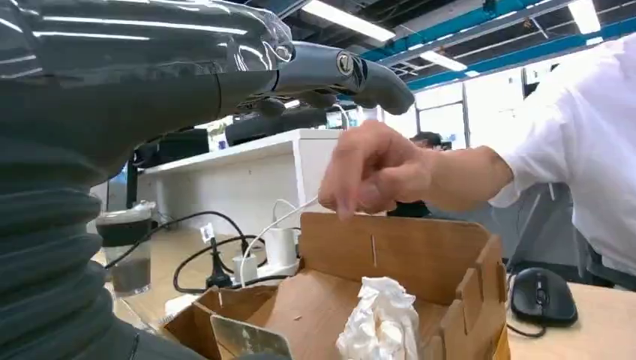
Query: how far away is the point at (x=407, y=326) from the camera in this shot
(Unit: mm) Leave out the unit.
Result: 157
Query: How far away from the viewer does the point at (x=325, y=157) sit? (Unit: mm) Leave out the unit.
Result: 482
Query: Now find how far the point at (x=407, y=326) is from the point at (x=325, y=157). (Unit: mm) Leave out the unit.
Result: 344
